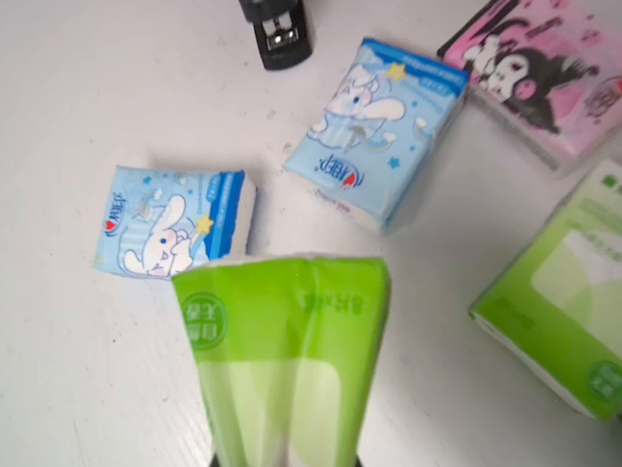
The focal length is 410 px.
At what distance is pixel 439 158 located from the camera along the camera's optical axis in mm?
200

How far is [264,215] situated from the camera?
21.0 cm

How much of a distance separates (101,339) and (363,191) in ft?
0.51

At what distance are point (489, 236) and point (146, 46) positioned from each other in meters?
0.23

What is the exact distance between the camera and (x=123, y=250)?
0.620ft

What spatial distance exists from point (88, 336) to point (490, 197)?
0.703 feet

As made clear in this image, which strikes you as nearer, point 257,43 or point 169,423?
point 169,423

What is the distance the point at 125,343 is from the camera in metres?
0.21

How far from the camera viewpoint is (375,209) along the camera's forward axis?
0.17m

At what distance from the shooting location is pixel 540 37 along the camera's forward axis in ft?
0.58

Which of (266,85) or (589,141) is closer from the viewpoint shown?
(589,141)

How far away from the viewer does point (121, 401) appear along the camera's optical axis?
0.653ft

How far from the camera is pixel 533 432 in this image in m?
0.17

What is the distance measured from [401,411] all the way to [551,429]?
56 millimetres

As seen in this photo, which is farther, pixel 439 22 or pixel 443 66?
pixel 439 22

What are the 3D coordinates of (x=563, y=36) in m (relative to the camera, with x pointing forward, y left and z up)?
(0.175, -0.101, 0.074)

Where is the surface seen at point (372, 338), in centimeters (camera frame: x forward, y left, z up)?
(7.9, -1.1, -1.9)
